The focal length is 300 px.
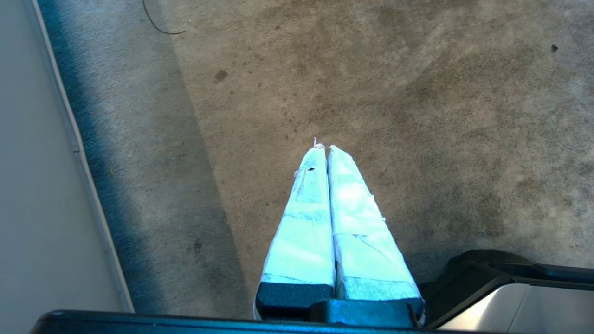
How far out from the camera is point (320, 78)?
1.856 ft

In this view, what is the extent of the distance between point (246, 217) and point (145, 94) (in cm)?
30.5

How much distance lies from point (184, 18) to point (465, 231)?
2.207 feet

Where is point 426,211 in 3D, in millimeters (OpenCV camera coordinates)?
(249, 77, 572)

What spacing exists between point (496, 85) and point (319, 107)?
0.34 m

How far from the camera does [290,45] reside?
22.23 inches

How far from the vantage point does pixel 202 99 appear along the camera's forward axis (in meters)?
0.57

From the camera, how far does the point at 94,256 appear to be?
0.41 m

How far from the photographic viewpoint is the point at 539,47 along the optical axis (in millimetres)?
557

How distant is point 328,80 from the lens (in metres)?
0.56

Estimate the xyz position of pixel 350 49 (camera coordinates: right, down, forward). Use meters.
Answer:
(0.101, -0.229, 0.563)

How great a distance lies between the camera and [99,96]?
0.58 meters

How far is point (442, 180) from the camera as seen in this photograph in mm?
569

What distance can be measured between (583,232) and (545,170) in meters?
0.14

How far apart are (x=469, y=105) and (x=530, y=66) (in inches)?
5.33

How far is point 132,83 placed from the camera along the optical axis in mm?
574

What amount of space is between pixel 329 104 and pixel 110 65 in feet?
1.40

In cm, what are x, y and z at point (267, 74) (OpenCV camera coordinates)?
(-5.6, -18.3, 56.7)
